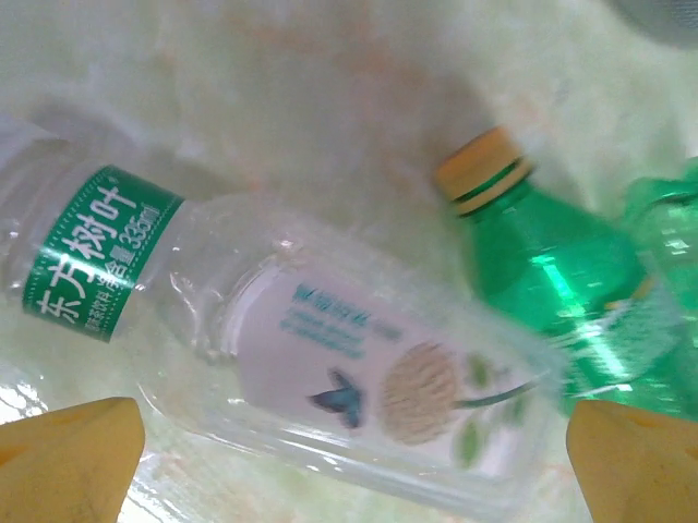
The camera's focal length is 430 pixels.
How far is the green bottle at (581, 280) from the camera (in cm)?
14.8
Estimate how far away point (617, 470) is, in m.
0.073
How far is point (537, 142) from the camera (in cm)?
19.1
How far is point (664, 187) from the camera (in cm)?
18.7
